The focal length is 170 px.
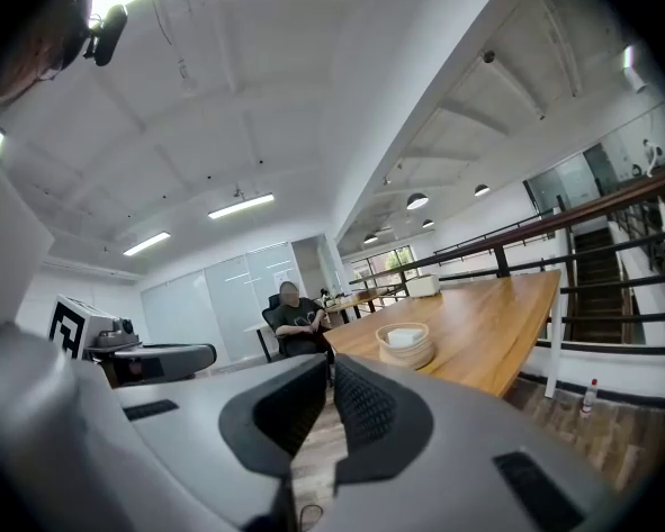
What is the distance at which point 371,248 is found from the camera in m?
6.921

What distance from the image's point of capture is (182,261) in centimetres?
352.1

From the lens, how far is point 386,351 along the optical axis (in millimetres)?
469

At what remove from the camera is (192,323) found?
10.898ft

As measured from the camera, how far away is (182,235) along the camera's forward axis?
3580 mm

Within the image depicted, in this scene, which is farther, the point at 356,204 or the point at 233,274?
the point at 233,274

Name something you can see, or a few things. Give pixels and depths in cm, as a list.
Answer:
- holder (405,346): 41.4 cm

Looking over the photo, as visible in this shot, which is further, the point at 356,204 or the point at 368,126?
the point at 356,204

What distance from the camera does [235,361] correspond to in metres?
3.334

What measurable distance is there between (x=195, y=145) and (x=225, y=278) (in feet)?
9.396

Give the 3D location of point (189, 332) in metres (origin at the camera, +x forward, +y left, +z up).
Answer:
(3.260, 3.516, -1.616)

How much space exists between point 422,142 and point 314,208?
3.331 m

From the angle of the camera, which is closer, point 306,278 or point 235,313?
point 235,313

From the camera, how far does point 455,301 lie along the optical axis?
78.3 cm

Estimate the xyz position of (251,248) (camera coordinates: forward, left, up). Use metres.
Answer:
(3.874, 1.961, 0.445)

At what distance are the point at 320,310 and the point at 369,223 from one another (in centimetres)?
567.7

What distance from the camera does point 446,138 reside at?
3455 mm

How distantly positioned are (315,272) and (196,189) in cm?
448.0
